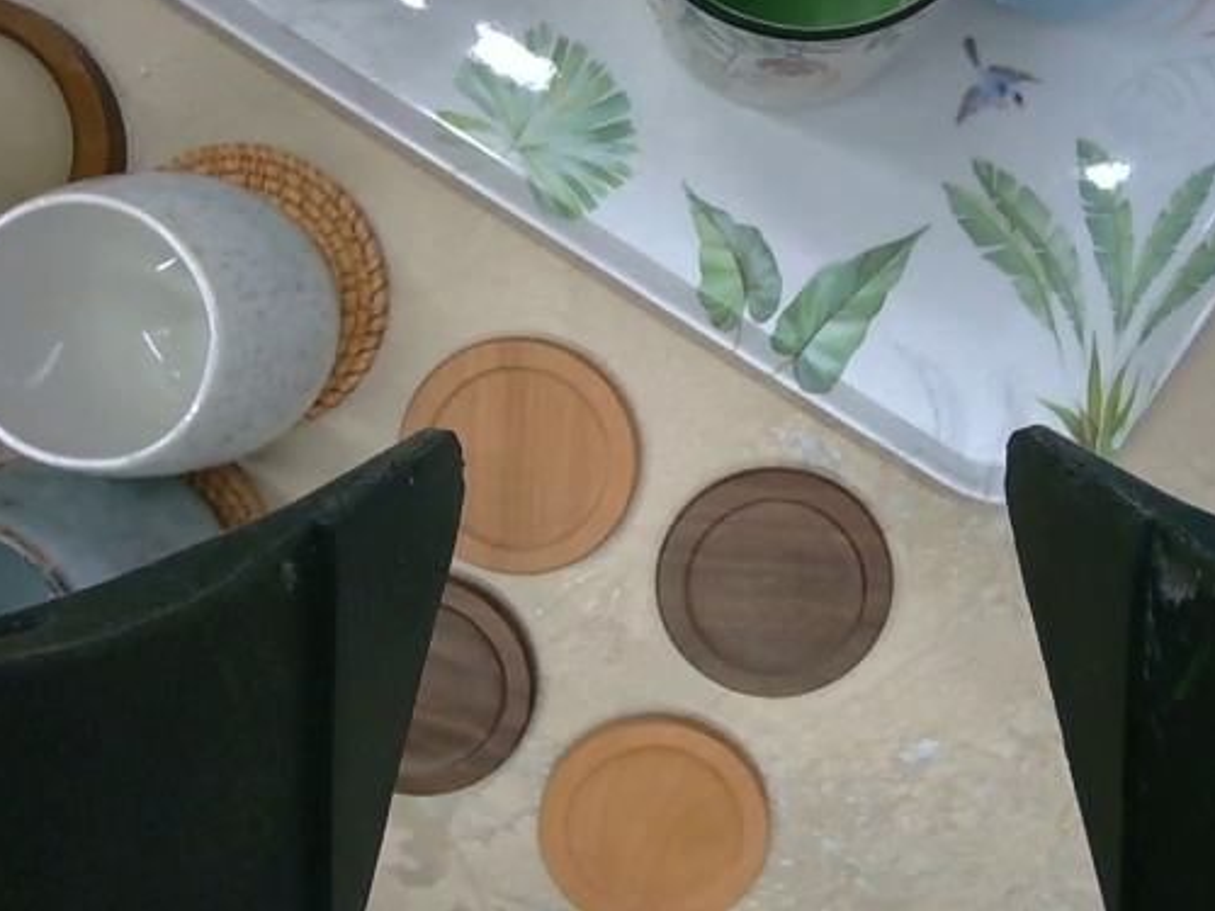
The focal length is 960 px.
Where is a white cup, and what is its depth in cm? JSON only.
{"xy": [144, 319], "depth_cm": 33.7}
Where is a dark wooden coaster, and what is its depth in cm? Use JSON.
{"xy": [776, 562], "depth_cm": 36.3}
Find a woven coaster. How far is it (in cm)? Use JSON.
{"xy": [290, 183], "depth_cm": 34.8}
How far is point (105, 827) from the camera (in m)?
0.068
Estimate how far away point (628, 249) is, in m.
0.350
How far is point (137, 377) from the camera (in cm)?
33.3
